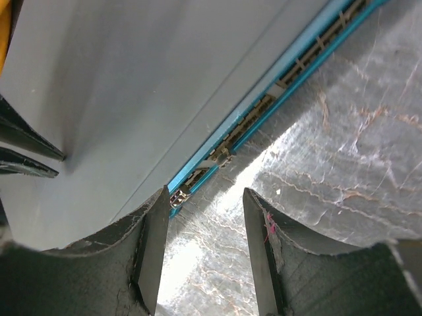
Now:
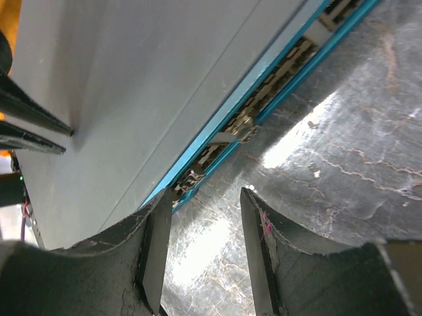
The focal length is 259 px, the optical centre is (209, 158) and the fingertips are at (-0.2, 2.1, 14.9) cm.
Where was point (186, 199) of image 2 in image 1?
[172, 215]
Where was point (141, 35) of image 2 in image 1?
[138, 80]
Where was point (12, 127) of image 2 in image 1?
[15, 154]
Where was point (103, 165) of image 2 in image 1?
[97, 187]
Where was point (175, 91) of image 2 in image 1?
[167, 128]
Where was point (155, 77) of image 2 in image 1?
[150, 116]
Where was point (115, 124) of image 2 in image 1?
[110, 152]
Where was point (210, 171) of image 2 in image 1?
[194, 190]
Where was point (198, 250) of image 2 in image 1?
[182, 261]
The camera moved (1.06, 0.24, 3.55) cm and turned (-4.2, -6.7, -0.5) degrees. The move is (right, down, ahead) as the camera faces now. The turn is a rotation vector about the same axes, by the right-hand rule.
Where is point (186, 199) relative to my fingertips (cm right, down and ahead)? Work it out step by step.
Match in image 1: (172, 215)
Lens distortion: small
With the camera's turn undone = (172, 215) rotated by (4.2, 6.7, 0.5) degrees = (202, 195)
Parallax in x = 202 - 186 = 16 px
Pixels from centre = 202 - 209 = -7 px
Depth = (focal length × move right - pixels from centre × move ahead) / parallax = (259 × 1.06 - (-7) × 3.55) / 16 = (274.54 - (-24.85)) / 16 = 299.39 / 16 = 18.7 cm
Right of the camera = (x - centre x) × depth / focal length = (186 - 209) × 18.7 / 259 = -1.7 cm
Down from the camera = (y - centre y) × depth / focal length = (199 - 158) × 18.7 / 259 = 3.0 cm
From the fingertips = (right, down, depth) - fingertips = (-1.7, 3.0, 18.7) - (-0.2, 2.1, 14.9) = (-1.5, 0.9, 3.8) cm
Between the fingers? no
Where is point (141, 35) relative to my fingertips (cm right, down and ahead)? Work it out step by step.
Match in image 1: (138, 80)
Lens distortion: small
With the camera's turn undone = (138, 80) rotated by (4.2, 6.7, 0.5) degrees = (169, 61)
Parallax in x = 169 - 141 = 28 px
Pixels from centre = 169 - 209 = -40 px
Depth = (focal length × move right - pixels from centre × move ahead) / parallax = (259 × 1.06 - (-40) × 3.55) / 28 = (274.54 - (-142)) / 28 = 416.54 / 28 = 14.9 cm
Right of the camera ≈ -4.0 cm
Down from the camera ≈ -7.2 cm
From the fingertips = (right, down, depth) - fingertips = (-4.0, -7.2, 14.9) - (-0.2, 2.1, 14.9) = (-3.8, -9.3, 0.0) cm
Between the fingers? no
